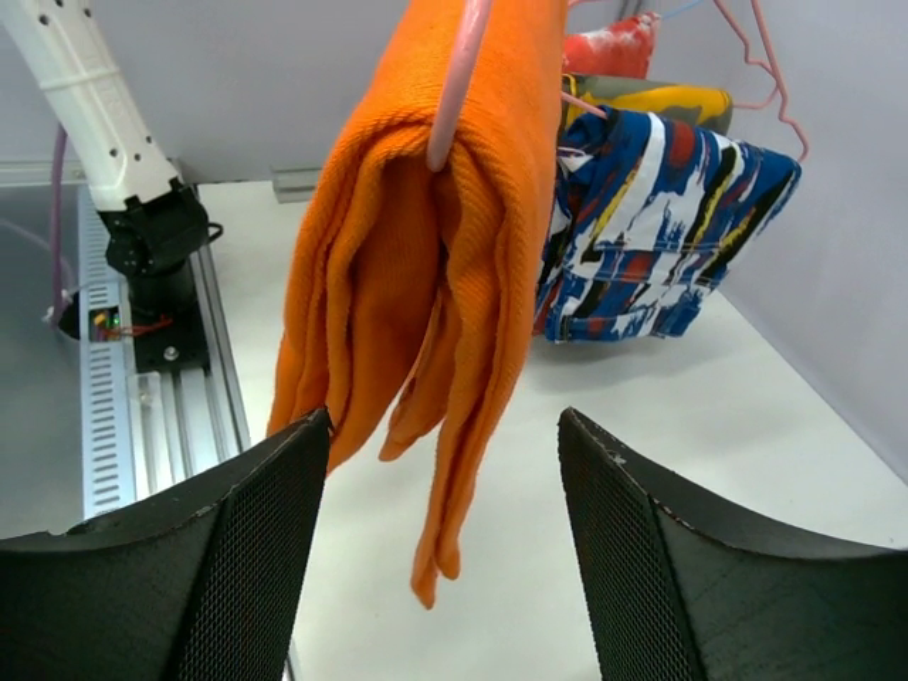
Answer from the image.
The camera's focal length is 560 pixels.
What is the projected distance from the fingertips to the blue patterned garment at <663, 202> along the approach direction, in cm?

33.8 centimeters

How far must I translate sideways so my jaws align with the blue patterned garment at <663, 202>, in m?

Right: 0.193 meters

